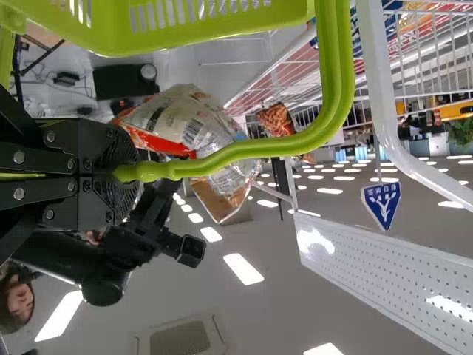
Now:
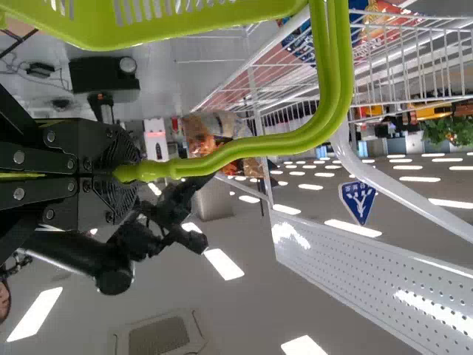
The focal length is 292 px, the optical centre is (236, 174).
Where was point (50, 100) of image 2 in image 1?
[75, 108]
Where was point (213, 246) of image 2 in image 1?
[231, 251]
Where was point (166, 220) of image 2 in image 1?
moved
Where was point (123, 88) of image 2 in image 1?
[143, 94]
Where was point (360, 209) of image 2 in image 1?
[384, 213]
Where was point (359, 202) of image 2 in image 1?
[383, 206]
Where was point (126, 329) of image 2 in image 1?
[147, 332]
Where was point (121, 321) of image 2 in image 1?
[142, 323]
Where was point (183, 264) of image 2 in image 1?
[202, 268]
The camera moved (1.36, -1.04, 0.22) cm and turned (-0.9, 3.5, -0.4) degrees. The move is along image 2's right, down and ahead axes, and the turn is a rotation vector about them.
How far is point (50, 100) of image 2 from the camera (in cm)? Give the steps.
Same point in image 1: (75, 108)
Lens distortion: small
With the camera's turn undone = (75, 108) rotated by (0.9, -3.5, 0.4) degrees = (51, 99)
Shift in x = 51 − 50 = 1 px, too small to triangulate
Estimated depth ≈ 376.4 cm
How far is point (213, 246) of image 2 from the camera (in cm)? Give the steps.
Same point in image 1: (231, 251)
Lens distortion: small
With the camera's turn undone = (231, 251) rotated by (0.9, -3.5, 0.4) degrees = (213, 246)
Shift in x = 213 − 213 = 0 px, too small to triangulate
Estimated depth ≈ 510.7 cm
